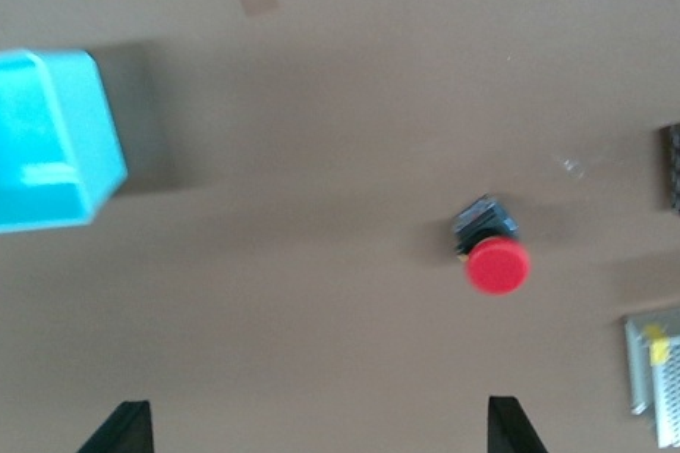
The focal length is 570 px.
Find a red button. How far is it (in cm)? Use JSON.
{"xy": [499, 263], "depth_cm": 35.0}
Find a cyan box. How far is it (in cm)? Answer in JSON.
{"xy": [0, 140], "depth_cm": 42.0}
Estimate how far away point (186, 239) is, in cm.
44.1
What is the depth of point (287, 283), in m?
0.45
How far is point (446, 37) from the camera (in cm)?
37.5
